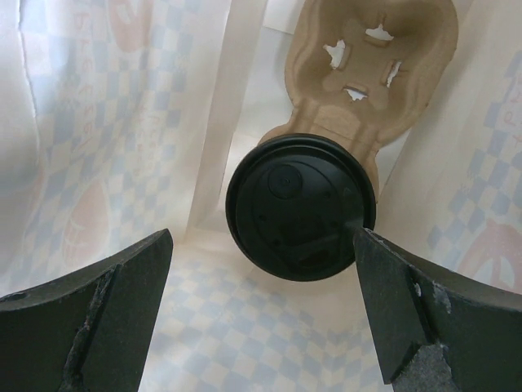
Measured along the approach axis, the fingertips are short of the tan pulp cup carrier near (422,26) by 148 mm.
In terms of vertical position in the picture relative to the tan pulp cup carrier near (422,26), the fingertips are further down.
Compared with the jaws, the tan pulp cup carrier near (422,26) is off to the right.
